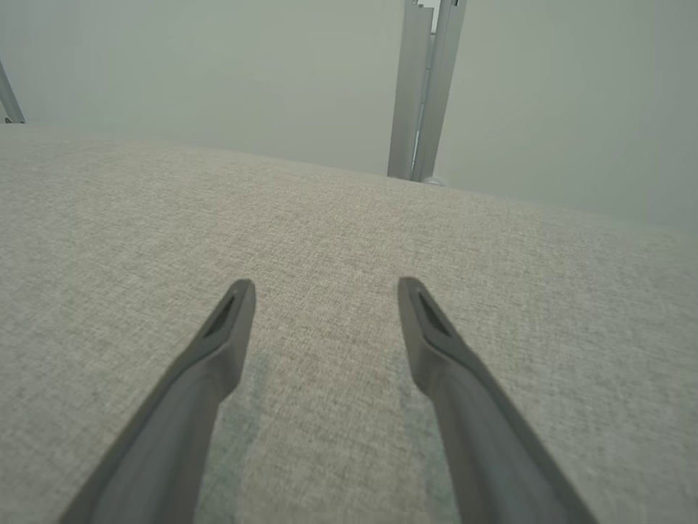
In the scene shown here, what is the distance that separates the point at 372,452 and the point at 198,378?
5.3cm

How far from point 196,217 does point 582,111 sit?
49.7cm

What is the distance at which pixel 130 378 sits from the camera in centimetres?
10.8

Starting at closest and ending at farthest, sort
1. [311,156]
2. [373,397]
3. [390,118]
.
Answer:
[373,397] < [390,118] < [311,156]

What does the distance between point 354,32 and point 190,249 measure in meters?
0.462

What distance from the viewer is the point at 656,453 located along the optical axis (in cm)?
10.3

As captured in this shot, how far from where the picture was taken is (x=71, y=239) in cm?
16.8

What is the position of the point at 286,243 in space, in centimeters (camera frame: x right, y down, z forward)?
(-3.1, -0.9, 17.5)

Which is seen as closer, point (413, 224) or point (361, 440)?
point (361, 440)

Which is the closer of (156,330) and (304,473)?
(304,473)

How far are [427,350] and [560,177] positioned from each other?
1.763ft

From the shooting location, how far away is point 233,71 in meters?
0.581

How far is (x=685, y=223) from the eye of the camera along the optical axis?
0.497m

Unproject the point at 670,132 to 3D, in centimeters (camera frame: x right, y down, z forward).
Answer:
(38.4, -15.5, 45.1)

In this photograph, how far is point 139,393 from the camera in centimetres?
10.4

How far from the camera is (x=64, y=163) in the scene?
254mm

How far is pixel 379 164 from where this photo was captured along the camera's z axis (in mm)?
593

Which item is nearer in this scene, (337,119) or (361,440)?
(361,440)

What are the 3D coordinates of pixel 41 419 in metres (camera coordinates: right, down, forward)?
(-0.091, 0.047, 0.095)

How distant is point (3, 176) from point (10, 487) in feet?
0.833

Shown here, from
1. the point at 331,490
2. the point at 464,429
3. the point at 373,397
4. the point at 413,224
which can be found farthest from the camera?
the point at 413,224

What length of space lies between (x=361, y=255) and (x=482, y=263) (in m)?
0.056

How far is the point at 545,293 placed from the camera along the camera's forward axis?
0.516 ft
